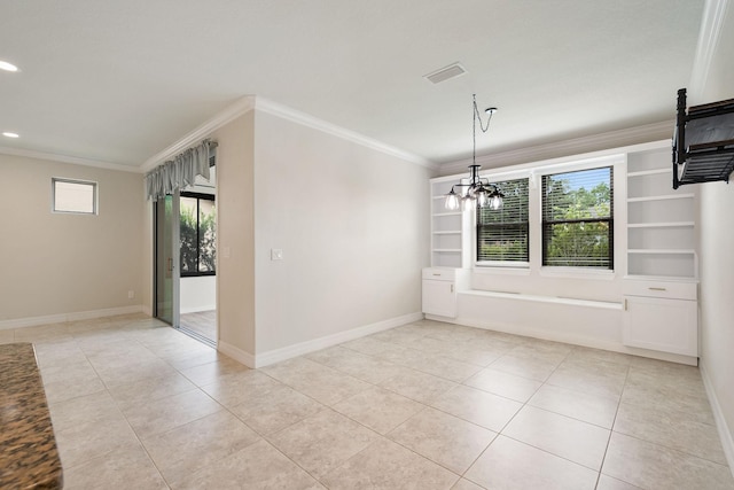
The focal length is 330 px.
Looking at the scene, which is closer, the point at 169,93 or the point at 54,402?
the point at 54,402

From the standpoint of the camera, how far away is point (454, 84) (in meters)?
3.08

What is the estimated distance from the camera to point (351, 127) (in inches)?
167

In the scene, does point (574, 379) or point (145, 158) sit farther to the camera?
point (145, 158)

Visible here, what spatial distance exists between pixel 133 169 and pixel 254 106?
407cm

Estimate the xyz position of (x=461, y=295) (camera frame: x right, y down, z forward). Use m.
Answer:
(1.48, 0.79, 5.22)

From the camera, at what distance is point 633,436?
7.30ft

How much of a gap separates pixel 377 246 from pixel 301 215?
4.60 feet

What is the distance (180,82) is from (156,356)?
2.95 metres

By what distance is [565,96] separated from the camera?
132 inches

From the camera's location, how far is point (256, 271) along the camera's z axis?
344cm

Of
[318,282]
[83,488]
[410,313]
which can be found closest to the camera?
[83,488]

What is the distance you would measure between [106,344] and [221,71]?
3678 millimetres

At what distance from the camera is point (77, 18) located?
2.21m

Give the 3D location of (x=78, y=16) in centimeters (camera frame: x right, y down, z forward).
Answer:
(-189, -149, 219)

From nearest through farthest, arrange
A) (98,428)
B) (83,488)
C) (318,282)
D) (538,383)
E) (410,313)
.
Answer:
(83,488) < (98,428) < (538,383) < (318,282) < (410,313)

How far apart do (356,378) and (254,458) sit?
1308 mm

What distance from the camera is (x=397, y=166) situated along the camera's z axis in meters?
5.23

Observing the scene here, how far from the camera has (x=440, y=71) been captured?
287 cm

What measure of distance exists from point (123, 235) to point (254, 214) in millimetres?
4080

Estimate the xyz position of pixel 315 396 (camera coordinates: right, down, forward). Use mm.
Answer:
(-430, 1275, 2814)

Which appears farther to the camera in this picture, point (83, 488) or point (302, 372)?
point (302, 372)

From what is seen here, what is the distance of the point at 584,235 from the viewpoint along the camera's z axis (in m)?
4.60
